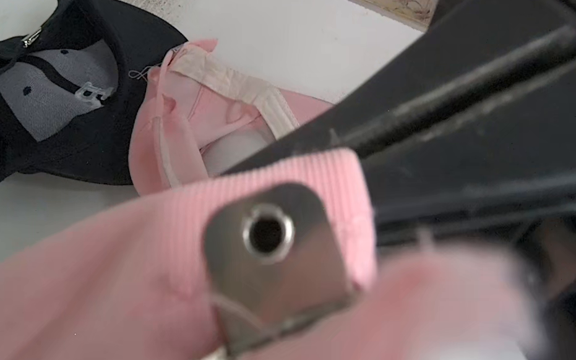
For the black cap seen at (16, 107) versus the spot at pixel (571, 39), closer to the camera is the spot at pixel (571, 39).
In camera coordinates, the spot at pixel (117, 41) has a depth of 41.6 cm.
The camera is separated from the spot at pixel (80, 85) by 44.5 cm.
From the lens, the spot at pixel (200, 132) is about 42.5 cm away.
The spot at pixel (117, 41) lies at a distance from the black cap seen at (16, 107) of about 11.6 cm.
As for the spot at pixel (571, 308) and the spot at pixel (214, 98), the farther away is the spot at pixel (214, 98).
